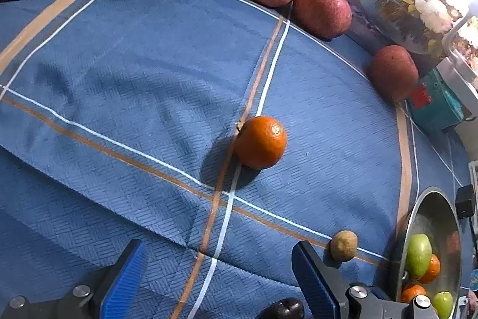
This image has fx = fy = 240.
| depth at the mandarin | 14.7 cm |
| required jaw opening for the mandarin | 3.2 cm |
